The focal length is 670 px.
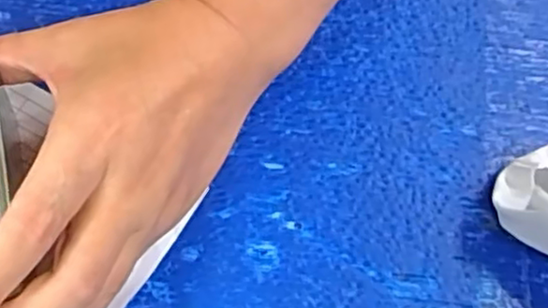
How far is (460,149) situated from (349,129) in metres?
0.049

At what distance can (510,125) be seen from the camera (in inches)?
12.47

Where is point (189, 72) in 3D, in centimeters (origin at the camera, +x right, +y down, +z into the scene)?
(-3.2, -3.0, 24.8)

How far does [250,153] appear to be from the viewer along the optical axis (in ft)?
0.969

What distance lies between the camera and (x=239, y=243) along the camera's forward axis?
0.278 m

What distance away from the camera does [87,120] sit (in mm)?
217

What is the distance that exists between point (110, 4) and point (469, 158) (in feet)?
0.584

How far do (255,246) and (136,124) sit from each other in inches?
3.18

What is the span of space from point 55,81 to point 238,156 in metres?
0.090

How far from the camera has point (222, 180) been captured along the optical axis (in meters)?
0.288

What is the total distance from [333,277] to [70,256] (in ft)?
0.375

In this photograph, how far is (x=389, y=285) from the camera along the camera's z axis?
280 mm

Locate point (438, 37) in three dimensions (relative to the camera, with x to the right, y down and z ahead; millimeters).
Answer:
(75, -53, 330)

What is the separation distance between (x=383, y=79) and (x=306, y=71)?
3.5 cm

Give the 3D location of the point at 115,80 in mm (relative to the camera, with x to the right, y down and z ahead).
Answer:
(-55, -25, 229)

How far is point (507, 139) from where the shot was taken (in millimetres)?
314

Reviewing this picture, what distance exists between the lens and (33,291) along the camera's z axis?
0.208 m

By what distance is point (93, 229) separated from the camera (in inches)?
8.53
